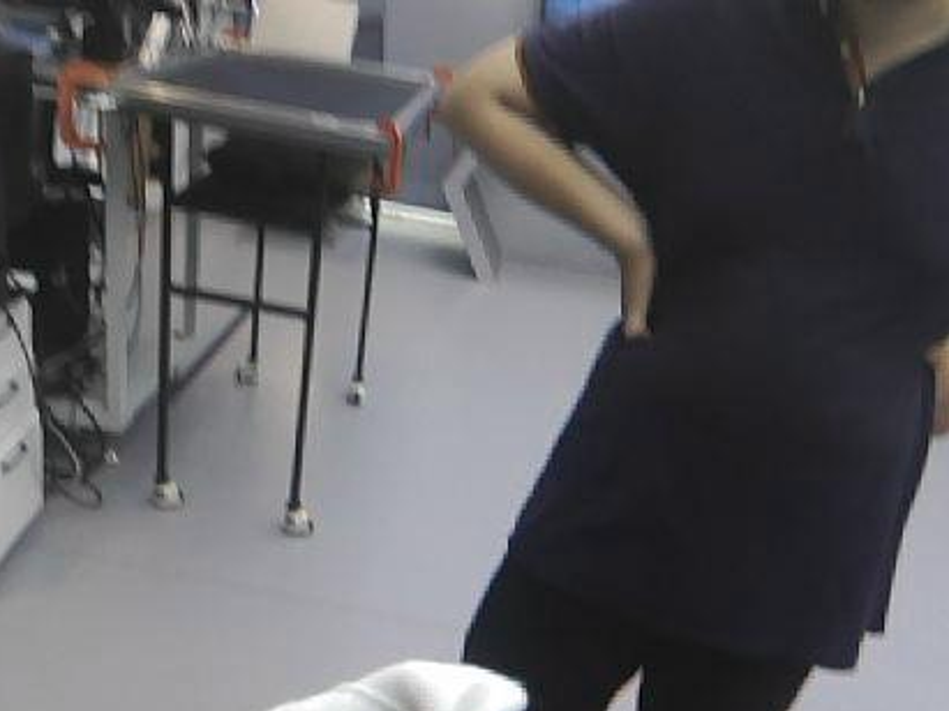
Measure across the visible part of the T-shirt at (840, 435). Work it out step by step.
Actual size ≈ 62.2 cm
Opposite edges: (835, 665), (848, 81)
Apparent size = √((848 − 835)² + (665 − 81)²) = 584 px
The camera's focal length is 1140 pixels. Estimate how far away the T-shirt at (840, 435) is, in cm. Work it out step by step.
Distance = focal length × actual size ÷ apparent size = 1140 × 62.2 ÷ 584 = 121.4 cm
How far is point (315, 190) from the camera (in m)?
2.977
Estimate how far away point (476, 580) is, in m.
2.907
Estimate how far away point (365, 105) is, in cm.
295.9
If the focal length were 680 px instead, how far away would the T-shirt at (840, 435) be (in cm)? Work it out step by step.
Distance = focal length × actual size ÷ apparent size = 680 × 62.2 ÷ 584 = 72.4 cm
